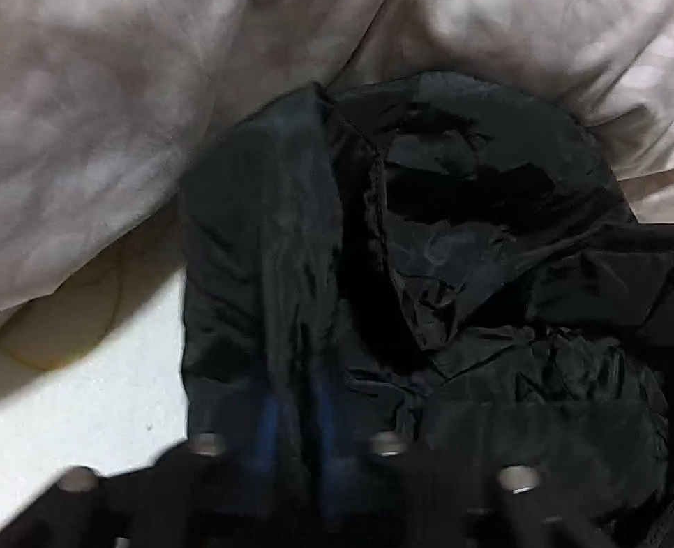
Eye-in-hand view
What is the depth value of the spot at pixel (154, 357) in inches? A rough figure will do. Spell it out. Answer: seven inches
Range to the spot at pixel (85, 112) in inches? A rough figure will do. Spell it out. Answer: four inches
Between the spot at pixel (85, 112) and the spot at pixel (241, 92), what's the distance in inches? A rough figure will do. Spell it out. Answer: three inches
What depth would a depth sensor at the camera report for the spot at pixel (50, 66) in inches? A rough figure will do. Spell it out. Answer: three inches
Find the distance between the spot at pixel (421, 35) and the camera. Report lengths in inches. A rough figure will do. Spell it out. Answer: seven inches
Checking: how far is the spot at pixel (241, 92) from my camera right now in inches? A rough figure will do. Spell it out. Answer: six inches
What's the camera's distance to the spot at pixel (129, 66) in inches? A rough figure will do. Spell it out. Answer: four inches
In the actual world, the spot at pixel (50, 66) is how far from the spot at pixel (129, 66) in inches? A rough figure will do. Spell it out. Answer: one inch
